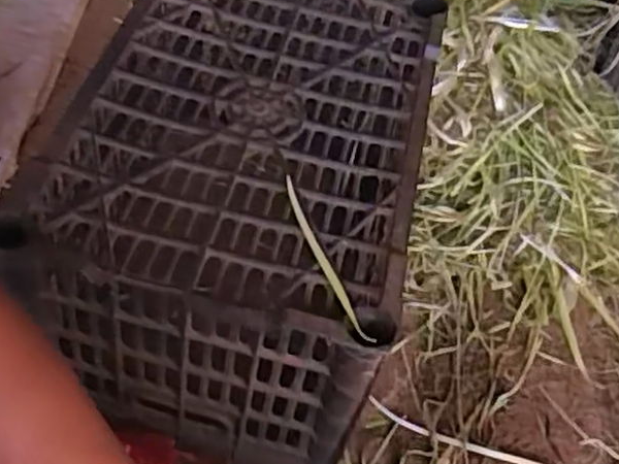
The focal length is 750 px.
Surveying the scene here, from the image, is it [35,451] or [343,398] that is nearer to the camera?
[35,451]

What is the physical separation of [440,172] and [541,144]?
0.143 meters

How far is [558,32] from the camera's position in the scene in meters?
1.051

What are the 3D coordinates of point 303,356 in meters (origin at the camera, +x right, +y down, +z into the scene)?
(-0.005, 0.103, 0.628)

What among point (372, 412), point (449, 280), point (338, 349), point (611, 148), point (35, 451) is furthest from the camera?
point (611, 148)

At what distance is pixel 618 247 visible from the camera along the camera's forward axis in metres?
0.997

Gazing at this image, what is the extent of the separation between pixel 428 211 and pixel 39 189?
0.522 meters

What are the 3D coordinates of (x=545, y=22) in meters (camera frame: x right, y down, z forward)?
(0.329, -0.293, 1.044)

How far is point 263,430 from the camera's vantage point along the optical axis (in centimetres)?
73.2

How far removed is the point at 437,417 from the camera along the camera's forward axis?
0.848 meters

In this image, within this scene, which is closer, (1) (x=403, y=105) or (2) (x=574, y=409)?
(1) (x=403, y=105)

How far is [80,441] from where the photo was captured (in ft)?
1.143

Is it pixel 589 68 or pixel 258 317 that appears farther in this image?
pixel 589 68

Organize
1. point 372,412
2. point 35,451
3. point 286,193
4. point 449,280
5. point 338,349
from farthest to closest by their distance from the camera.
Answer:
point 449,280, point 372,412, point 286,193, point 338,349, point 35,451

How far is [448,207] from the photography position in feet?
3.222

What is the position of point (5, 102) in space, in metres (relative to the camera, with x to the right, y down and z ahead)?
(-0.427, -0.182, 1.042)

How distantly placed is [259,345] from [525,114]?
580 millimetres

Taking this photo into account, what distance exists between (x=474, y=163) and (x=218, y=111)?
1.378ft

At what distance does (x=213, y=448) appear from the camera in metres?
0.775

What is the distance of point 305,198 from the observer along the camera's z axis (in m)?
0.672

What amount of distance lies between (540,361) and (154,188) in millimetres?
508

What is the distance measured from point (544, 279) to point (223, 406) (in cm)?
45.7

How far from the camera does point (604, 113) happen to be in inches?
42.12
